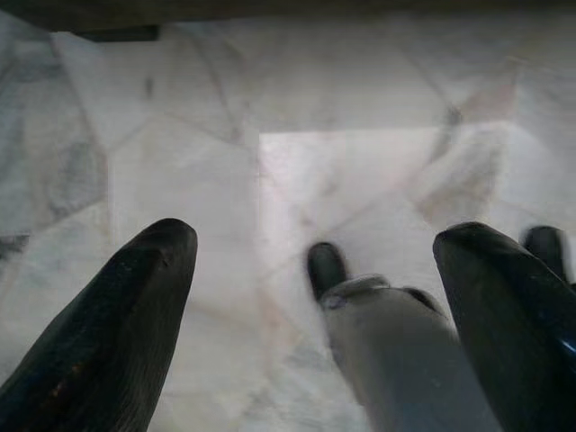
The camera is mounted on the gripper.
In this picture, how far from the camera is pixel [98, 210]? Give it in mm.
666mm
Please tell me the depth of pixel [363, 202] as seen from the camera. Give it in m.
0.629m
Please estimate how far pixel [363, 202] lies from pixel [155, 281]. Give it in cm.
58.0cm
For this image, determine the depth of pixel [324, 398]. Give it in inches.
25.2in
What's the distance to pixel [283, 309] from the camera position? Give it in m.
0.641m
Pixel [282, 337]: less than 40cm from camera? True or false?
False
